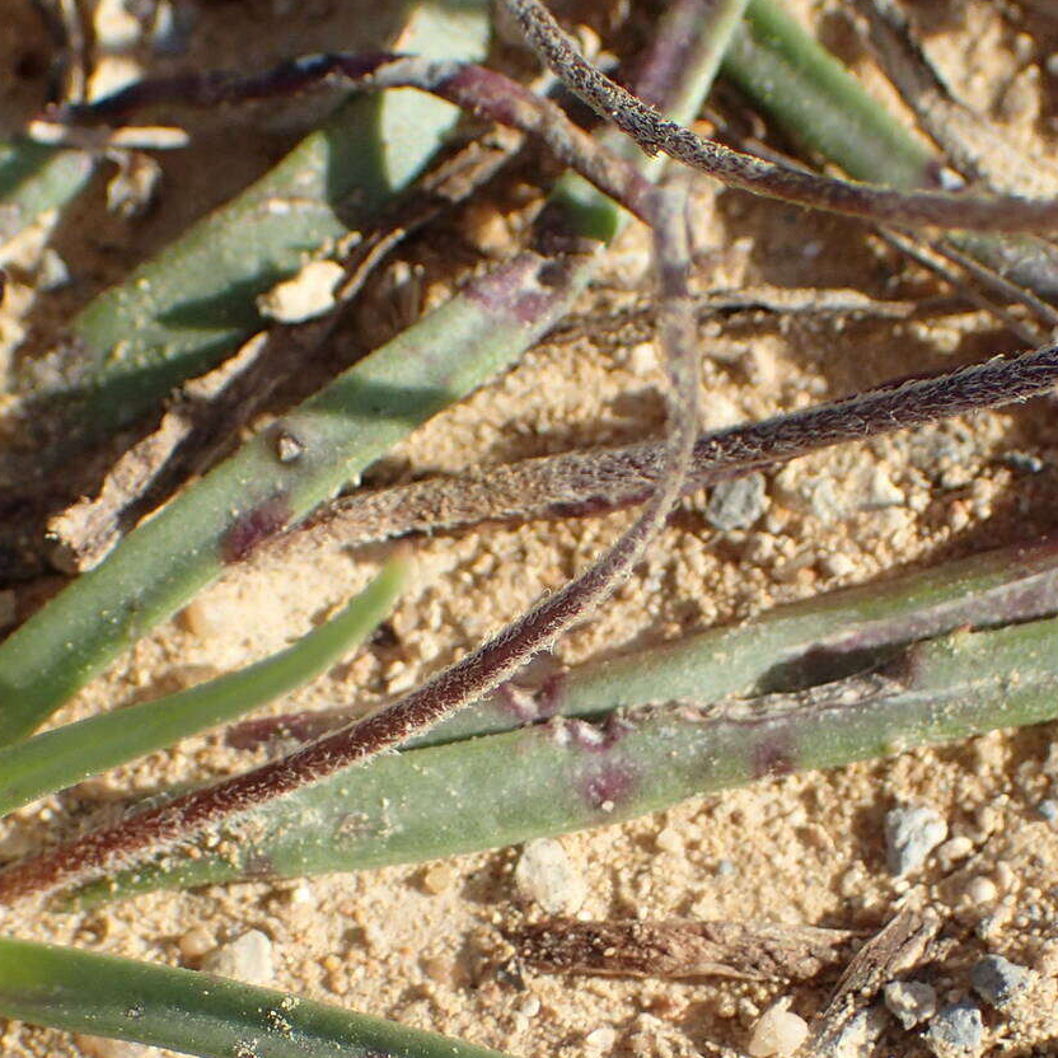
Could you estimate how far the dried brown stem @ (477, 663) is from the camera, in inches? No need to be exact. It's about 4 inches away.
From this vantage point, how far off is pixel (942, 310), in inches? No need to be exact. The depth is 5 inches.
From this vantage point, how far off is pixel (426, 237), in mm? 133 millimeters or so.
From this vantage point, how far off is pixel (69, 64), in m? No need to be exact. The camera is 0.14 meters from pixel (69, 64).
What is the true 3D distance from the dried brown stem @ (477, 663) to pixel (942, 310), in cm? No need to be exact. I get 5 centimeters.
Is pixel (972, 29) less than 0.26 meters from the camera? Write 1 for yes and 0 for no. 1
